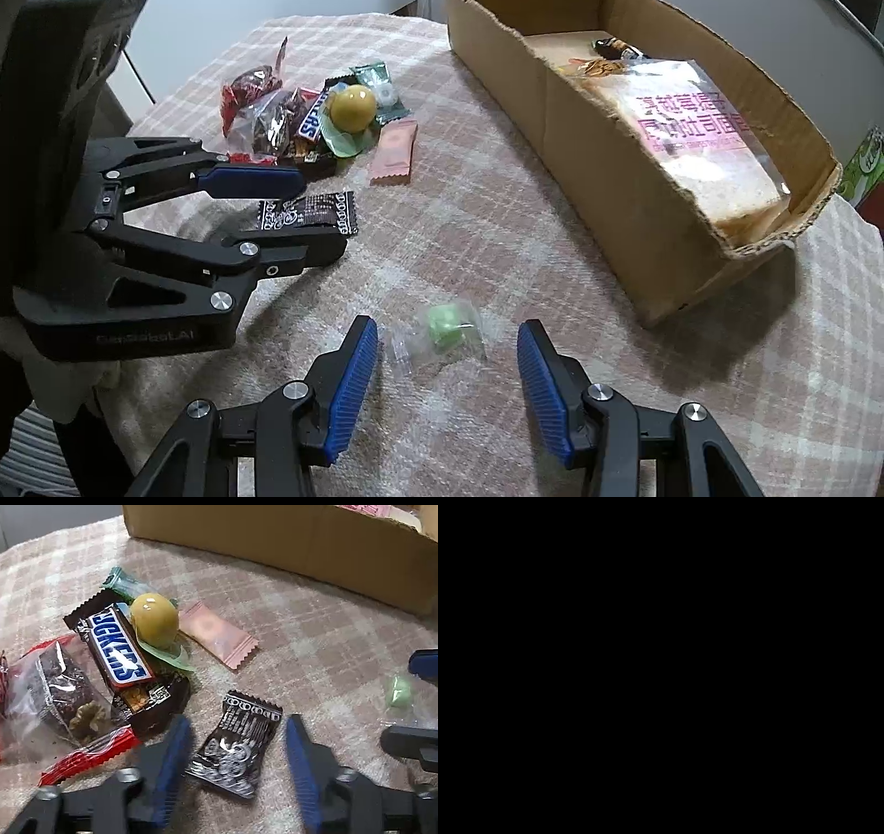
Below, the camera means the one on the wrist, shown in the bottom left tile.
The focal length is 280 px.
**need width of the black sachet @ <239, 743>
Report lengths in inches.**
1.0 in wide.

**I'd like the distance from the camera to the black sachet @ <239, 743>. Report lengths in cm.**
11.5 cm, roughly.

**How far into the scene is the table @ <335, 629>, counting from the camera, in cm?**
The depth is 16.6 cm.

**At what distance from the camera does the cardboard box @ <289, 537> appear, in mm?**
Somewhere near 166 mm.

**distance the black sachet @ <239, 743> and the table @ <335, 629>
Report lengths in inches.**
Looks like 3.7 in.

